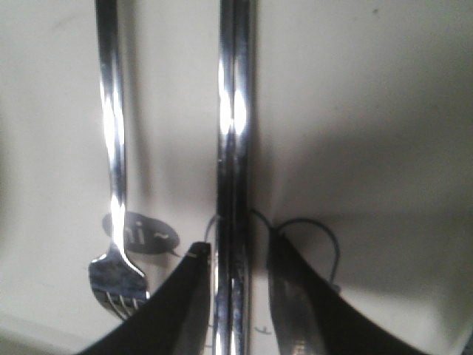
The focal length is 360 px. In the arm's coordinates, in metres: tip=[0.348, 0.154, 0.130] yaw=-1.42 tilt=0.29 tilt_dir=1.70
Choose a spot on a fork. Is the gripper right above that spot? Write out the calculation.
Fork: at (114, 191)
Spot straight below the gripper: (252, 248)
Error right in the picture ≈ -0.050 m
Error up in the picture ≈ 0.019 m
Picture right, in the arm's axes = (cos(yaw), sin(yaw)) = (cos(-1.42), sin(-1.42)) = (0.150, -0.989)
Picture up, in the arm's axes = (-sin(yaw), cos(yaw)) = (0.989, 0.150)
Move = error right × picture right + error up × picture up = -0.050 × (0.150, -0.989) + 0.019 × (0.989, 0.150) = (0.011, 0.052) m
New position = tip + move = (0.348, 0.154) + (0.011, 0.052) = (0.359, 0.206) m
Length of the move = √(0.011² + 0.052²) = 0.053 m
Lined up (within 0.02 m)? 0.053 ≥ 0.02, so no
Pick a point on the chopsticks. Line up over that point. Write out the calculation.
Chopsticks: at (233, 177)
Spot straight below the gripper: (252, 248)
Error right in the picture ≈ -0.006 m
Error up in the picture ≈ 0.026 m
Picture right, in the arm's axes = (cos(yaw), sin(yaw)) = (cos(-1.42), sin(-1.42)) = (0.150, -0.989)
Picture up, in the arm's axes = (-sin(yaw), cos(yaw)) = (0.989, 0.150)
Move = error right × picture right + error up × picture up = -0.006 × (0.150, -0.989) + 0.026 × (0.989, 0.150) = (0.025, 0.010) m
New position = tip + move = (0.348, 0.154) + (0.025, 0.010) = (0.373, 0.164) m
Length of the move = √(0.025² + 0.010²) = 0.027 m
Lined up before moving (within 0.02 m)? 0.027 ≥ 0.02, so no
